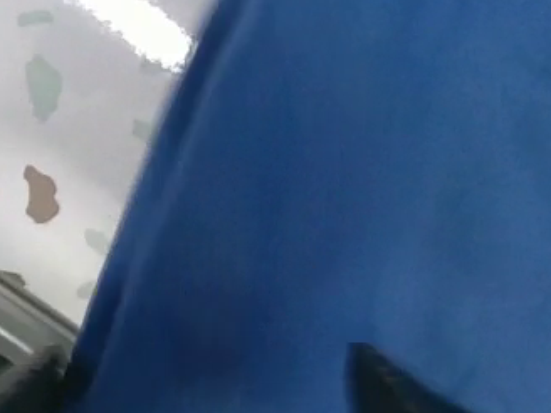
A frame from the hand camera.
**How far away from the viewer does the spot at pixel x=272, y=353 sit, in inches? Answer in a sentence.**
The distance from the camera to the spot at pixel x=272, y=353 comes out to 7.5 in.

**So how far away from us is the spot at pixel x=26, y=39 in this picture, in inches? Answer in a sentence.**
The depth at the spot at pixel x=26, y=39 is 7.6 in.

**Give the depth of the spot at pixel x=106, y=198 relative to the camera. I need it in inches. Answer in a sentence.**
In this image, the depth of the spot at pixel x=106, y=198 is roughly 8.2 in.

